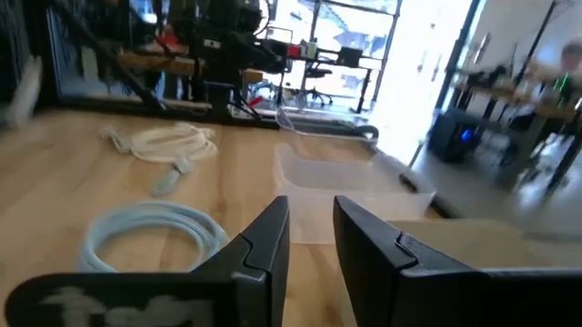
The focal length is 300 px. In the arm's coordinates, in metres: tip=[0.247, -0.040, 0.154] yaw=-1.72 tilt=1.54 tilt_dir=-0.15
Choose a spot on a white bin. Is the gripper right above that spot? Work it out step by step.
White bin: at (312, 181)
Where the gripper would land: below the picture
Offset right in the picture: about 0.040 m
Offset up in the picture: about 0.344 m
Picture right, in the arm's axes = (cos(yaw), sin(yaw)) = (cos(-1.72), sin(-1.72)) = (-0.149, -0.989)
Picture up, in the arm's axes = (-sin(yaw), cos(yaw)) = (0.989, -0.149)
Move = offset right * picture right + offset up * picture up = 0.040 * (-0.149, -0.989) + 0.344 * (0.989, -0.149) = (0.334, -0.091) m
New position = tip + move = (0.247, -0.040) + (0.334, -0.091) = (0.581, -0.131) m
Distance to move = sqrt(0.334^2 + (-0.091)^2) = 0.346 m
Lined up (within 0.02 m)? 0.346 >= 0.02, so no
